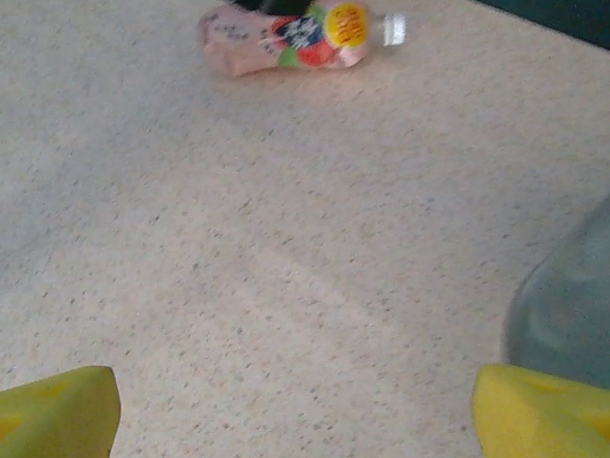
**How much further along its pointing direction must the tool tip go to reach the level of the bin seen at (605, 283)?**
12.3 cm

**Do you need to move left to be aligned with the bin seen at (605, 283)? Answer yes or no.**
no

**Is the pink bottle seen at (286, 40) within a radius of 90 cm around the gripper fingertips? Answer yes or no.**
yes

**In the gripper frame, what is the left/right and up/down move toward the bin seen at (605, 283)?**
right by 15.7 cm and down by 5.9 cm

